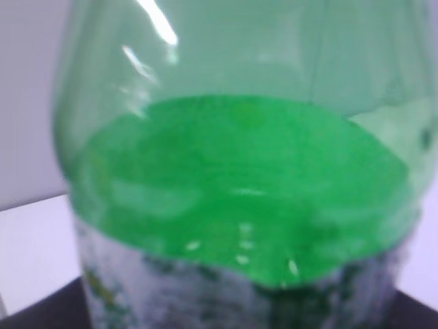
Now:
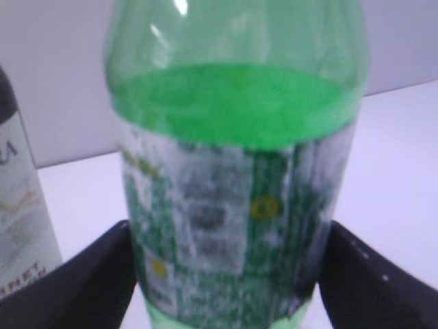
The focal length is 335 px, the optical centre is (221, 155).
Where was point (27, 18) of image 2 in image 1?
out of view
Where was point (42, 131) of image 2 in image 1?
[10, 163]
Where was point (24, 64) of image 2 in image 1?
out of view
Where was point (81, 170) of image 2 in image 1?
[53, 208]
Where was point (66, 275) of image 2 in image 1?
on the gripper
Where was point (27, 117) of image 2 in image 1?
out of view
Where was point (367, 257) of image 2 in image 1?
on the gripper
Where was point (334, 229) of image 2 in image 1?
on the gripper
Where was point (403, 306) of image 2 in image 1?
on the gripper
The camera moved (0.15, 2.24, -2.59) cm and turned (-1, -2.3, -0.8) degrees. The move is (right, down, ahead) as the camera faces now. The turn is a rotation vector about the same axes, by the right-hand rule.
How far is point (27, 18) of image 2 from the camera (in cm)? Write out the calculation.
In image 1: out of view, so can't triangulate
Depth by eye ~ 28.2 cm
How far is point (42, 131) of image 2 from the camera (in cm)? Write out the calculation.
In image 1: (10, 163)
Lens distortion: small
Without the rotation = (10, 163) rotated by (1, 2.3, 0.8) degrees = (28, 154)
Parallax in y = 154 - 131 = 23 px
Pixels from centre = 154 - 155 = -1 px
Depth = (focal length * move down - pixels from centre * move ahead) / parallax = (335 * 2.24 - (-1) * (-2.59)) / 23 = (750.4 - 2.59) / 23 = 747.81 / 23 = 32.5 cm
